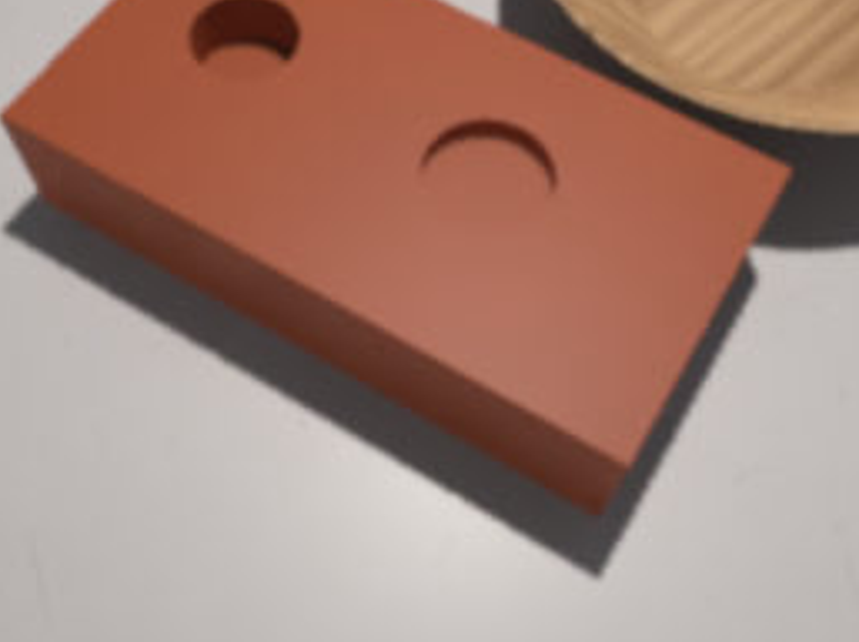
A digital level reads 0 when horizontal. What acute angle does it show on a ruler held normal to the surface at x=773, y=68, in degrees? around 90 degrees
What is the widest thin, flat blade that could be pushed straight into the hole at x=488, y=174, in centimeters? around 4 centimeters
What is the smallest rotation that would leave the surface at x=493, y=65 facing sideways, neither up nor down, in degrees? around 90 degrees
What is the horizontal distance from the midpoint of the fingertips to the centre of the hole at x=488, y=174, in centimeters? around 16 centimeters
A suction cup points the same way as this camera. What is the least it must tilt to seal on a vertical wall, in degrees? around 63 degrees
